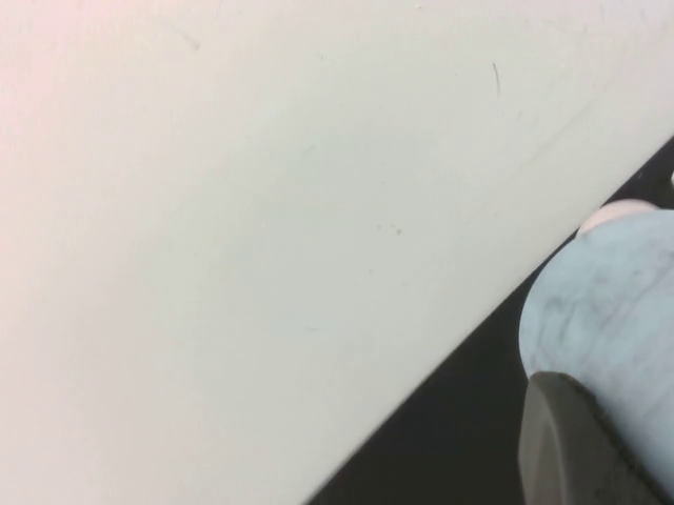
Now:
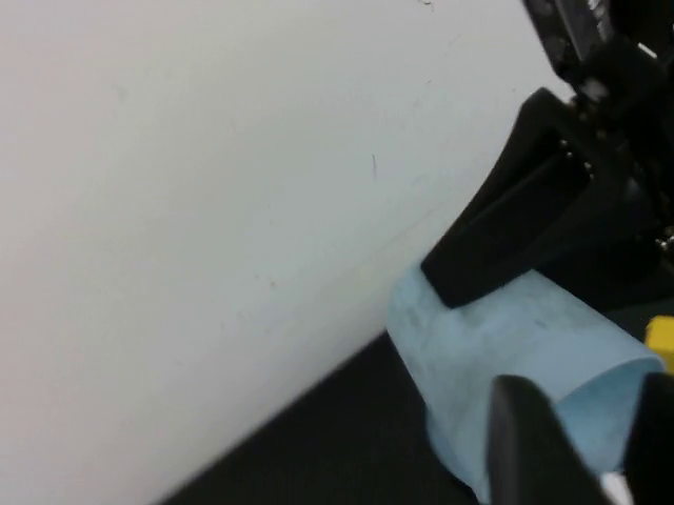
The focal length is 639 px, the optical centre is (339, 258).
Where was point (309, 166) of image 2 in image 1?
[419, 89]
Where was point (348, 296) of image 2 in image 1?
[481, 231]
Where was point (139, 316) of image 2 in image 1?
[255, 275]
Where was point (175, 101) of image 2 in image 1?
[258, 37]
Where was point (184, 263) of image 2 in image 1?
[294, 215]
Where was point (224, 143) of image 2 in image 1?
[319, 77]
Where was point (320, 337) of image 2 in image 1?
[454, 279]
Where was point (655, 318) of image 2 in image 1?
out of view
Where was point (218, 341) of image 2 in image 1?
[342, 294]
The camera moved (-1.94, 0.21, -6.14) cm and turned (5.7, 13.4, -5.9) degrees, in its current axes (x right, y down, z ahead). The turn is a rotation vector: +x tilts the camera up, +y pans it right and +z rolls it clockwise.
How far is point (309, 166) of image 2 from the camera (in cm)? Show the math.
Same point in image 1: (419, 89)
Lens distortion: small
With the camera's turn undone = (419, 89) rotated by (-5.7, -13.4, 5.9) degrees = (282, 157)
Disparity in x = 282 - 309 = -27 px
Pixels from centre = 282 - 339 = -57 px
Depth = (focal length * move right - pixels from centre * move ahead) / disparity = (639 * (-1.94) - (-57) * (-6.14)) / (-27) = (-1239.66 - 349.98) / (-27) = -1589.64 / (-27) = 58.9 cm
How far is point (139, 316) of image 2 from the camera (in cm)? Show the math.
Same point in image 1: (255, 275)
Lens distortion: small
With the camera's turn undone = (255, 275) rotated by (-5.7, -13.4, 5.9) degrees = (89, 325)
Disparity in x = 89 - 139 = -50 px
Pixels from centre = 89 - 339 = -250 px
Depth = (focal length * move right - pixels from centre * move ahead) / disparity = (639 * (-1.94) - (-250) * (-6.14)) / (-50) = (-1239.66 - 1535) / (-50) = -2774.66 / (-50) = 55.5 cm
